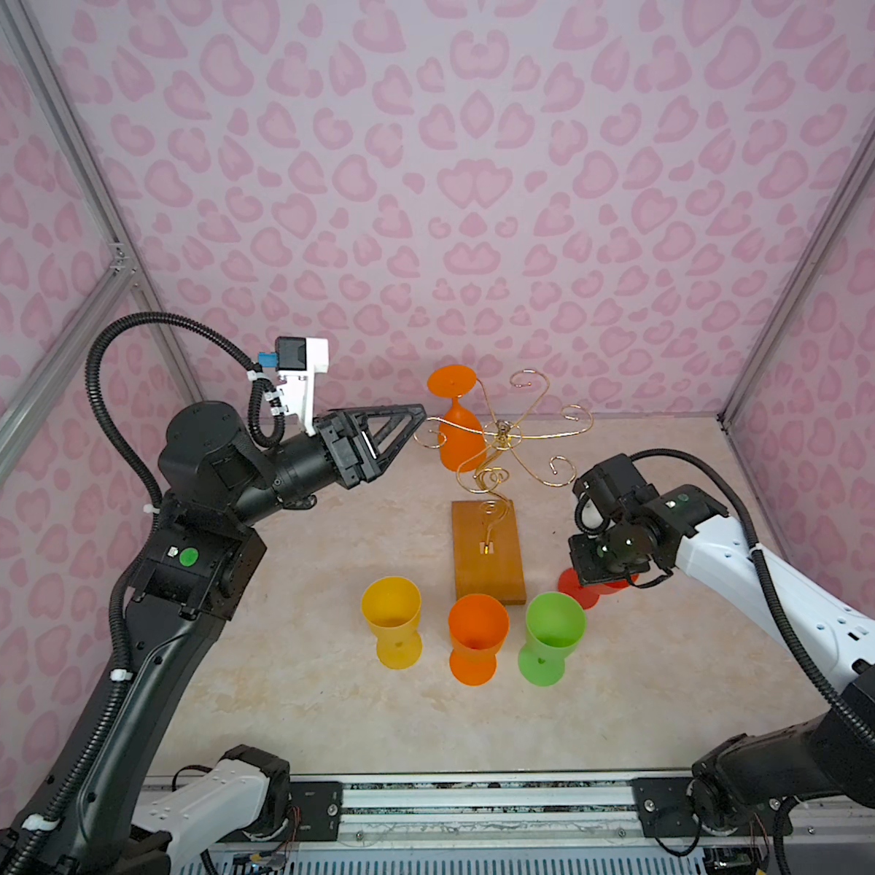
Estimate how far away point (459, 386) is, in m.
0.820
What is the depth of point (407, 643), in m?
0.897
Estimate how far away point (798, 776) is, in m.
0.532
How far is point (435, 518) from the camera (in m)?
1.059
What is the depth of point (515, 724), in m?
0.826
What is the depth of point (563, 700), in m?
0.848
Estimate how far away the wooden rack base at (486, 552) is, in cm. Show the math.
Opposite edges: (453, 554), (519, 551)
True size ~ 12.2 cm
Size in the image = sqrt((519 - 453)**2 + (554 - 551)**2) = 66 px
Focal length ~ 550 px
Depth = focal length * true size / size in the image = 550 * 12.2 / 66 = 101.7 cm
